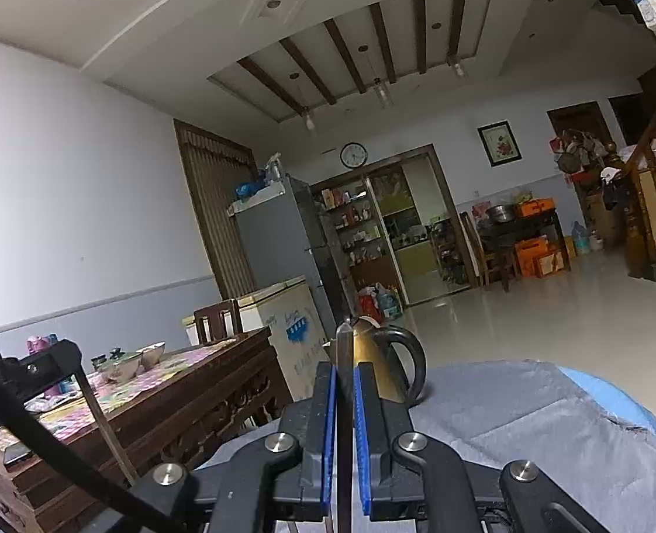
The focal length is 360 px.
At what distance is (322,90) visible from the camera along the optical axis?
356.5cm

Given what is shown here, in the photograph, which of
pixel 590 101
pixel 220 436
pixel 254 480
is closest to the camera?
pixel 254 480

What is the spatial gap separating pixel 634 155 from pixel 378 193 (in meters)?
3.449

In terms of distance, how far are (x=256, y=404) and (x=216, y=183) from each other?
264.7 cm

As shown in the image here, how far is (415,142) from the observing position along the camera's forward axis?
4529 millimetres

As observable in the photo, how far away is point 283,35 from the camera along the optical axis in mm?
2317

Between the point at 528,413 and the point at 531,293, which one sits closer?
the point at 528,413

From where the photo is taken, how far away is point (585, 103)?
148.43 inches

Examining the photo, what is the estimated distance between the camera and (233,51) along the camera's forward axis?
7.562 feet

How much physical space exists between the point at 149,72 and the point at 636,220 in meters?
4.023

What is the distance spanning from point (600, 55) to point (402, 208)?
4.088m

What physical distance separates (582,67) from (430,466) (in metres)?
5.937

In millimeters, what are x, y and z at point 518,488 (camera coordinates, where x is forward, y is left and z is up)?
(59, -41, -48)

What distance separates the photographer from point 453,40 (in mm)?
3043

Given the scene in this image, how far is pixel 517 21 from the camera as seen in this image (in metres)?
2.720

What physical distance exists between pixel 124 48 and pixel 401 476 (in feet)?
8.519

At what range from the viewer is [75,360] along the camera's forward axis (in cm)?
16.1

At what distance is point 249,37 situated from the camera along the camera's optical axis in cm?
220.7

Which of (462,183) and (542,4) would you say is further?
(462,183)

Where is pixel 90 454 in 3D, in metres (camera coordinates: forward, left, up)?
(0.458, 0.415, -0.320)

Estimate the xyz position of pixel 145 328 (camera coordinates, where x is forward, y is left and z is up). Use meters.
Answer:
(1.891, 1.068, -0.352)

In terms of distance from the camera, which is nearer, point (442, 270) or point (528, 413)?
point (528, 413)

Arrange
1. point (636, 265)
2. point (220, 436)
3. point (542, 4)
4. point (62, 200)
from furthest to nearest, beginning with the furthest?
point (542, 4) → point (636, 265) → point (62, 200) → point (220, 436)
